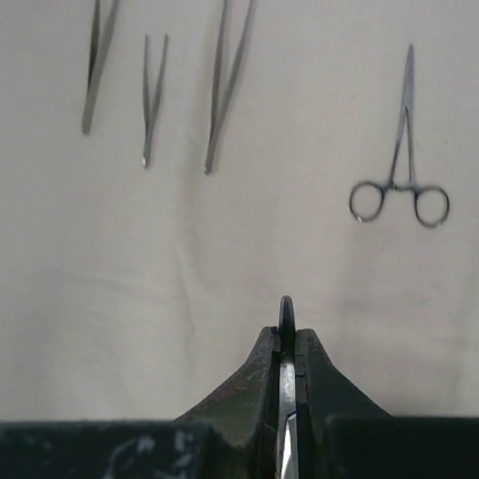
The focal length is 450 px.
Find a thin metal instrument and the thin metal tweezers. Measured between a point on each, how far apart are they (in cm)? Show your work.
Thin metal instrument: pixel (384, 187), depth ≈ 31.1 cm
Thin metal tweezers: pixel (219, 110), depth ≈ 33.0 cm
Difference across the image ≈ 13.4 cm
Depth difference = 33.0 − 31.1 = 1.9 cm
Total distance = √(difference across the image² + depth difference²) = √(13.4² + 1.9²) = 13.5 cm
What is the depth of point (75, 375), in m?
0.343
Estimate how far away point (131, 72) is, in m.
0.341
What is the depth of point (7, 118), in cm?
35.7
